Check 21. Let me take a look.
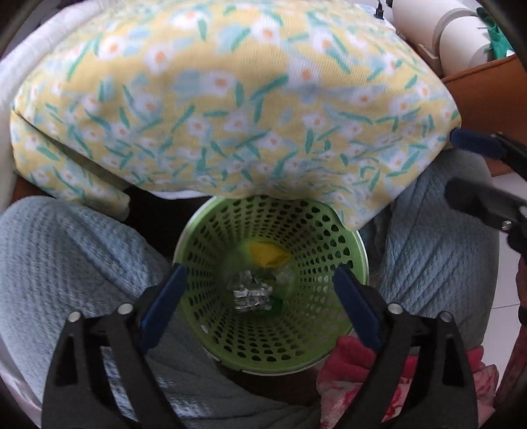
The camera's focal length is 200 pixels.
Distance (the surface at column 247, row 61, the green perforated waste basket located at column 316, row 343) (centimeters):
32.6
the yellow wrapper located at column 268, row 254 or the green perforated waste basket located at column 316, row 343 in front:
green perforated waste basket
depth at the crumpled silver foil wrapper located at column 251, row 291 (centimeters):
45.5
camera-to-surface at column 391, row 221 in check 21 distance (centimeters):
19.5
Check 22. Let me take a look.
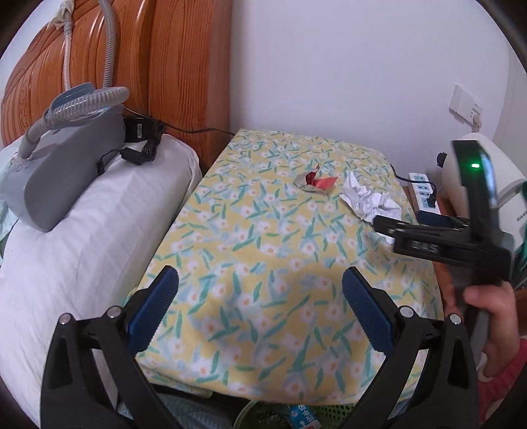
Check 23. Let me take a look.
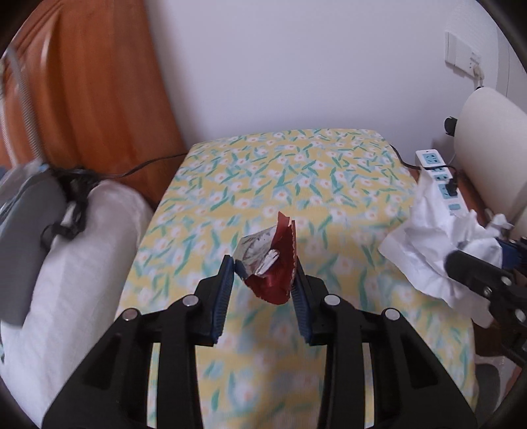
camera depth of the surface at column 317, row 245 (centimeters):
20.0
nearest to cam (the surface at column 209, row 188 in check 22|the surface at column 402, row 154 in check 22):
surface at column 209, row 188 in check 22
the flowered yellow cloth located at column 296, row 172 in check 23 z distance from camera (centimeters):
28.2
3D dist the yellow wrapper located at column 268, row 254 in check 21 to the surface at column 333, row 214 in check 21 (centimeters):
23.4
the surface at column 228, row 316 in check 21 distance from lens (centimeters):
37.8
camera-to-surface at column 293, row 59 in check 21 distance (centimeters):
8.3
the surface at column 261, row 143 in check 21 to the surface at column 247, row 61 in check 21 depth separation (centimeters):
6.8
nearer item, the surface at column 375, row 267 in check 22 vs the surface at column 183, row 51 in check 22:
surface at column 375, row 267 in check 22
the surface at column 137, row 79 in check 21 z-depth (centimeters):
8.2
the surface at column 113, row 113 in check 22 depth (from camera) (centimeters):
25.3
